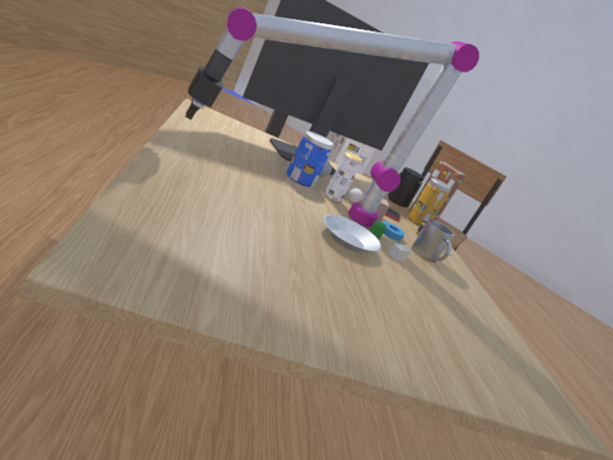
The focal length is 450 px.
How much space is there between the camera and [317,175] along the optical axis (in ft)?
4.10

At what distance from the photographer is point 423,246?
1156 millimetres

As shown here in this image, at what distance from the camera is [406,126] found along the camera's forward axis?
1104 mm

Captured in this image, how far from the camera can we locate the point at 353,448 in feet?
4.78

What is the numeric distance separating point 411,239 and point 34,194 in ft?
5.17

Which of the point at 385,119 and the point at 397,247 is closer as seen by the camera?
the point at 397,247

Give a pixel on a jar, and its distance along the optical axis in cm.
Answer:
[406, 188], 149.5 cm

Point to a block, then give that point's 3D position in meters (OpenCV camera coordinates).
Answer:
(399, 252), at (0.219, 0.053, 1.057)

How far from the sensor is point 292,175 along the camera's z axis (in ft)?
4.07

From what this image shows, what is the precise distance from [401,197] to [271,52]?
620 millimetres

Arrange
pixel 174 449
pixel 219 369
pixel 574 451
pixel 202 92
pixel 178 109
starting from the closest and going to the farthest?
pixel 574 451 < pixel 202 92 < pixel 174 449 < pixel 178 109 < pixel 219 369

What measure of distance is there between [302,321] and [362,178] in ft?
3.38

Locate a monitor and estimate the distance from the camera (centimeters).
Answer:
(332,81), 138.7 centimeters

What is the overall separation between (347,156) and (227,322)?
28.09 inches

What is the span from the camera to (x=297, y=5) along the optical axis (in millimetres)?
1241

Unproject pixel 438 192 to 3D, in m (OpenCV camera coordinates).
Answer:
(0.398, -0.114, 1.364)

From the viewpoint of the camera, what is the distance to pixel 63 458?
1.04 m

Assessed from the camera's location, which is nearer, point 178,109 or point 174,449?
point 174,449

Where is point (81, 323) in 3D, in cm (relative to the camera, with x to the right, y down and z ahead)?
(-70.1, 29.2, 140.9)

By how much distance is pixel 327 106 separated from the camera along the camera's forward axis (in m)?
1.40
